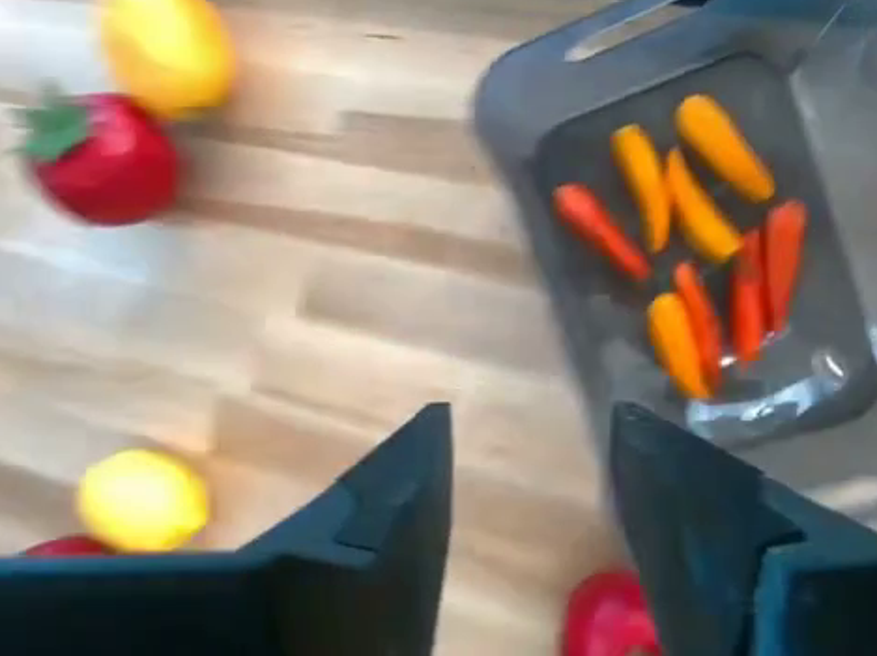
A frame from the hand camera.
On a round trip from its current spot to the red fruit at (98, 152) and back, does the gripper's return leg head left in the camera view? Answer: no
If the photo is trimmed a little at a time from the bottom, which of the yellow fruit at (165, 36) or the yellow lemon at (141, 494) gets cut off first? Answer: the yellow lemon
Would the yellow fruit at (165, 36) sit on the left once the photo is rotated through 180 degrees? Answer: no
